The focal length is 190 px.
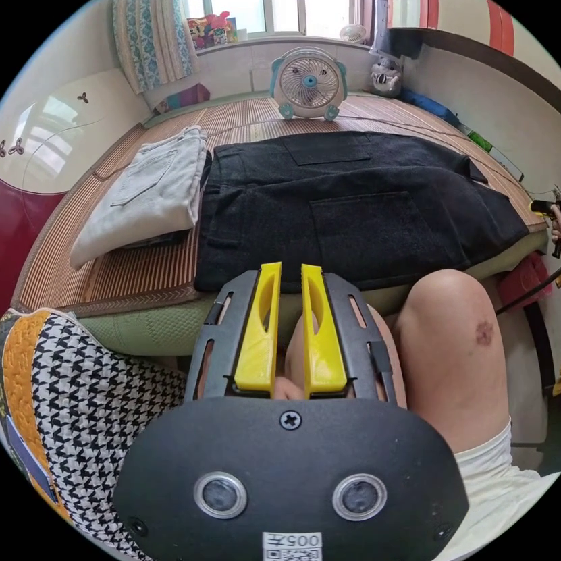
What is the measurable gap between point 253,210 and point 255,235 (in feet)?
0.193

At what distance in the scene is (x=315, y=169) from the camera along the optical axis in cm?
41.6

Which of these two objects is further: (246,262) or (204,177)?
(204,177)

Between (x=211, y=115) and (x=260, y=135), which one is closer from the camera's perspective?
(x=260, y=135)

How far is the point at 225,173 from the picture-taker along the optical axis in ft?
1.336

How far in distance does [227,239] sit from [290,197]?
0.155 meters

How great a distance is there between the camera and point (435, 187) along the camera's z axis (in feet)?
1.139

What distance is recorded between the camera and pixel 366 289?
30.3cm

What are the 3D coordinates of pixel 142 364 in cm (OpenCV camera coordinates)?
(-33.0, 19.8, 36.0)

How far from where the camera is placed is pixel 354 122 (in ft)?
1.972

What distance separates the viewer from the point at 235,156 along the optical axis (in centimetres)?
45.1

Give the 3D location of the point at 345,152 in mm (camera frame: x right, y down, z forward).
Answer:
(181, -367, 456)

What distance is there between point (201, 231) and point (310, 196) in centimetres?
22.6

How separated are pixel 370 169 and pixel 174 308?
0.492 m

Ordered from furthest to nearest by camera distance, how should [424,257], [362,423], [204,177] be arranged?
[204,177]
[424,257]
[362,423]

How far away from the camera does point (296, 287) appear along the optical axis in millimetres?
298

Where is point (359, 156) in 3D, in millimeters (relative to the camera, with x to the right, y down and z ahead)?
(219, -351, 444)

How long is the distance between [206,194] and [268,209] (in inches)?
5.72

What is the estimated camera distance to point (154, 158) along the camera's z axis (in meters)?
0.341

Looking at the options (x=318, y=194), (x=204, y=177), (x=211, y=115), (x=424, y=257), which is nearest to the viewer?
(x=424, y=257)

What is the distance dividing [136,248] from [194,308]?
23.9 cm

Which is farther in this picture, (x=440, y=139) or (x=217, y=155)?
(x=440, y=139)

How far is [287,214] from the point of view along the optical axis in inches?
13.86
